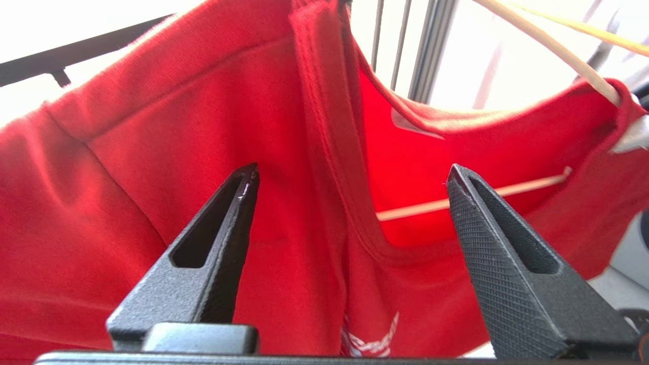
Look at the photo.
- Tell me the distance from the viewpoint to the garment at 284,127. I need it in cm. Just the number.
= 15.7
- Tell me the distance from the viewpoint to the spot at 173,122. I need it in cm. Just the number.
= 14.9
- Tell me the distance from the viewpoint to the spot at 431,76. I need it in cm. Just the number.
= 120.6
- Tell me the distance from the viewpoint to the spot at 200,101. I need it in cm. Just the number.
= 15.1
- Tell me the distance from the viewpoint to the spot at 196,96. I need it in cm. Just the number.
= 15.1
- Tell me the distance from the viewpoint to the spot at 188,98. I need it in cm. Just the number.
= 15.0
